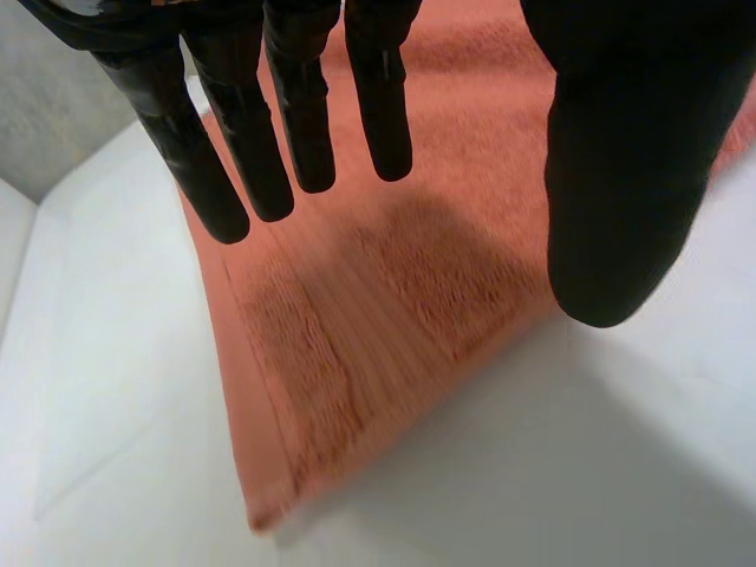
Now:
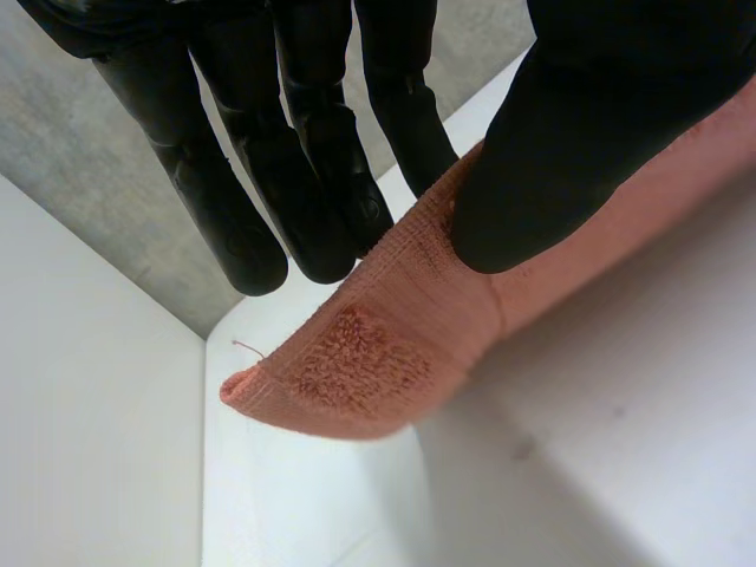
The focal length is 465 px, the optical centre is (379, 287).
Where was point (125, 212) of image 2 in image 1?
out of view
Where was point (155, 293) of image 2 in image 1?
out of view
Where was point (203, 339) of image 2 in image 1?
[35, 204]
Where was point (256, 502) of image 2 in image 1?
[49, 381]
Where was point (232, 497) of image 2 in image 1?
[22, 378]
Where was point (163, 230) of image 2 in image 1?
out of view
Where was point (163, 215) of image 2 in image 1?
out of view
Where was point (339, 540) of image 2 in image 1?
[133, 420]
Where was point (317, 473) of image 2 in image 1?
[124, 340]
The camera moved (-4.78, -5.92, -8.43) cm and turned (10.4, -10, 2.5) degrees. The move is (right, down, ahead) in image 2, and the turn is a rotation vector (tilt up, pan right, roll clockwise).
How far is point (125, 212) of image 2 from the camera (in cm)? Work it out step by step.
In image 1: out of view, so can't triangulate
Depth by eye ≈ 67.4 cm
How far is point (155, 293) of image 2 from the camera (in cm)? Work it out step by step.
In image 1: out of view, so can't triangulate
Depth by eye ≈ 72.7 cm
